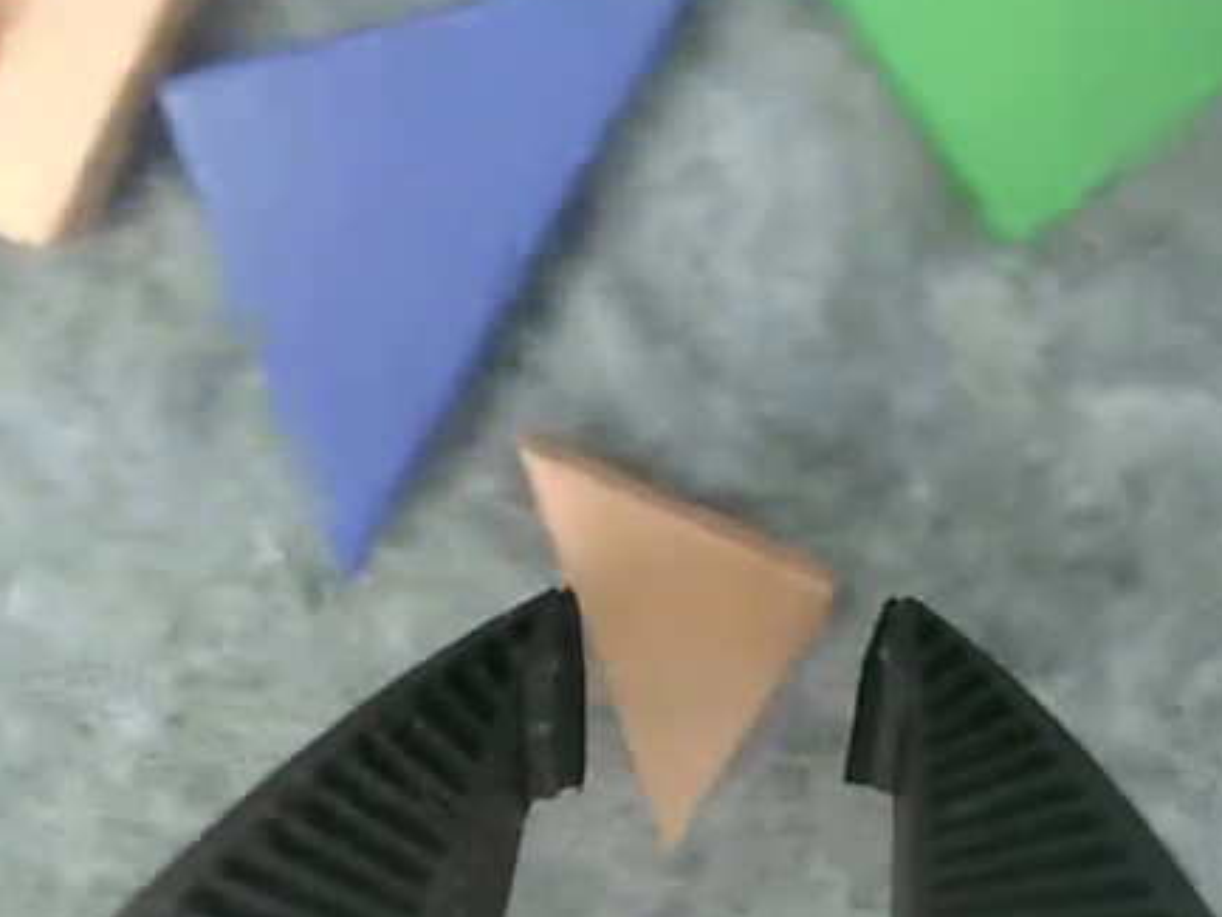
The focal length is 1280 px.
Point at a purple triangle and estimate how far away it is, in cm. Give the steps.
Location: (385, 173)
Edge pixels: (207, 68), (534, 259)
Apparent span = √((534 - 207)² + (259 - 68)²) = 379 px
Physical span ≈ 3.3 cm
Distance = focal length × physical span / apparent span = 1280 × 3.3 / 379 = 11.1 cm
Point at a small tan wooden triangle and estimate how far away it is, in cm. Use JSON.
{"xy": [698, 605], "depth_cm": 13.2}
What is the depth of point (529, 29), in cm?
11.5
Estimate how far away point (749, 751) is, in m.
0.147
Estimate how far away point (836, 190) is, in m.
0.125
